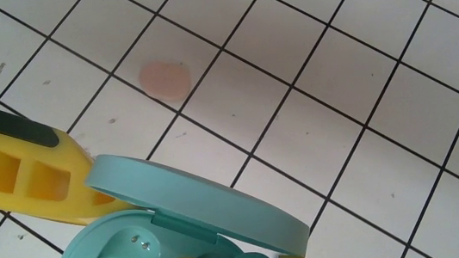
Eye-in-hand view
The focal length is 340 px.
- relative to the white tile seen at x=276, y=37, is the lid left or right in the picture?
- Left
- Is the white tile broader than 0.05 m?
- Yes
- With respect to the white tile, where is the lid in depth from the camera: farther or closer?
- Closer
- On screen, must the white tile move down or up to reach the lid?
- Down
